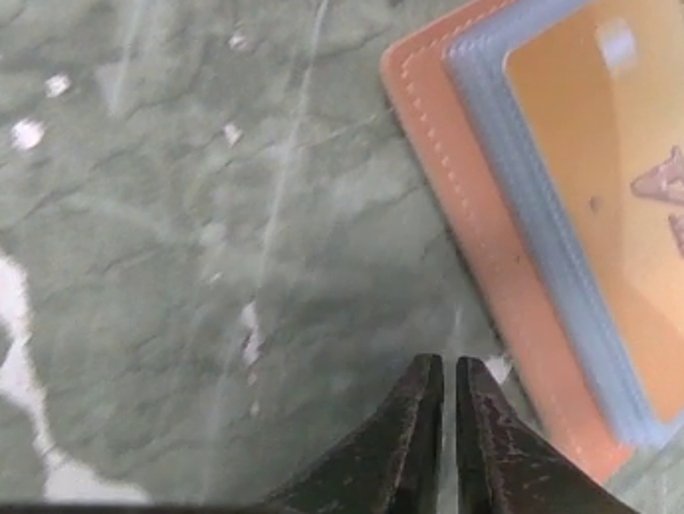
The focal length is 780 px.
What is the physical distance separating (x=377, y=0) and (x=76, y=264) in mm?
69

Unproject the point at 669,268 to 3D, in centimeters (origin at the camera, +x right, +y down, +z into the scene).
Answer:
(6.8, 0.2, 15.4)

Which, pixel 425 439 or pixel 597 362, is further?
pixel 597 362

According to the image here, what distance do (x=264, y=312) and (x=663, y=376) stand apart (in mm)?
83

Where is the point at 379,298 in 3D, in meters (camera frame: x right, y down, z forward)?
(0.008, 0.008, 0.150)

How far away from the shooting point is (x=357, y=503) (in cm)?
8.5

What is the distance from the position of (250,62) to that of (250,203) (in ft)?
0.08

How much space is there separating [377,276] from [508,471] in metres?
0.06

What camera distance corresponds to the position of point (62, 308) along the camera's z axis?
5.17 inches

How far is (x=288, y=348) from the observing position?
0.14 meters

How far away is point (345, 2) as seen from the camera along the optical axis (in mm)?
140

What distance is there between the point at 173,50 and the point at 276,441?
6.5 cm

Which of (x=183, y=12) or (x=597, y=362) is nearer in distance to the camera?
(x=183, y=12)

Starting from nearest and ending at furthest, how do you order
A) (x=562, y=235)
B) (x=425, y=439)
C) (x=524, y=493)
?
(x=524, y=493) → (x=425, y=439) → (x=562, y=235)

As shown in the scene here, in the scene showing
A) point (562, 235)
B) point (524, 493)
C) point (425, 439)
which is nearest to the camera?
point (524, 493)

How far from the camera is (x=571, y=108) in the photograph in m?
0.14

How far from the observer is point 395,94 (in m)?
0.14

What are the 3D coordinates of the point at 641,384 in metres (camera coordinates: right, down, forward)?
(0.062, 0.026, 0.154)

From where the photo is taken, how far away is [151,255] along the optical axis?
0.14m

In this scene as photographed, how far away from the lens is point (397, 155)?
14.7cm

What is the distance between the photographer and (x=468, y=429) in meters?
0.12

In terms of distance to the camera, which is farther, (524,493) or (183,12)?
(183,12)

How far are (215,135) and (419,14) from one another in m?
0.04
